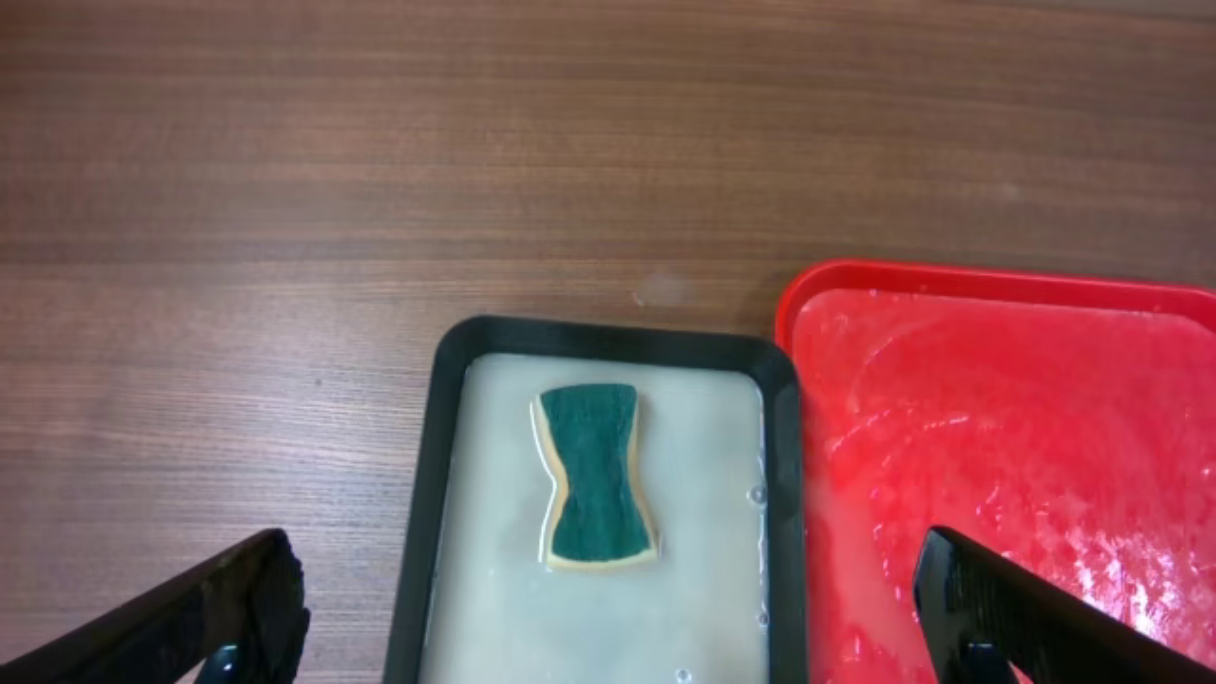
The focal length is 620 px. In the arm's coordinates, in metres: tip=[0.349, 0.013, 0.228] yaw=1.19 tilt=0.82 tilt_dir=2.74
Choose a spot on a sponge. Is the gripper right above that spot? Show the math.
Sponge: pixel (597, 538)
Going straight down, the gripper lands at: (594, 571)
Error right in the image ≈ 0.001 m
Error up in the image ≈ 0.016 m
Image right, in the arm's axes = (cos(yaw), sin(yaw)) = (cos(1.19), sin(1.19)) = (0.372, 0.928)
Image up, in the arm's axes = (-sin(yaw), cos(yaw)) = (-0.928, 0.372)
Move = error right × image right + error up × image up = 0.001 × (0.372, 0.928) + 0.016 × (-0.928, 0.372) = (-0.014, 0.007) m
Goal = tip + move = (0.349, 0.013) + (-0.014, 0.007) = (0.335, 0.020) m
Length of the move = √((-0.014)² + 0.007²) = 0.016 m
Lined up (within 0.02 m)? 0.016 < 0.02, so yes
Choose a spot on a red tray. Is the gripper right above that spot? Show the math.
Red tray: pixel (1011, 388)
Going straight down, the gripper lands at: (594, 571)
Error right in the image ≈ 0.242 m
Error up in the image ≈ 0.102 m
Image right, in the arm's axes = (cos(yaw), sin(yaw)) = (cos(1.19), sin(1.19)) = (0.372, 0.928)
Image up, in the arm's axes = (-sin(yaw), cos(yaw)) = (-0.928, 0.372)
Move = error right × image right + error up × image up = 0.242 × (0.372, 0.928) + 0.102 × (-0.928, 0.372) = (-0.005, 0.263) m
Goal = tip + move = (0.349, 0.013) + (-0.005, 0.263) = (0.344, 0.276) m
Length of the move = √((-0.005)² + 0.263²) = 0.263 m
Lined up (within 0.02 m)? 0.263 ≥ 0.02, so no
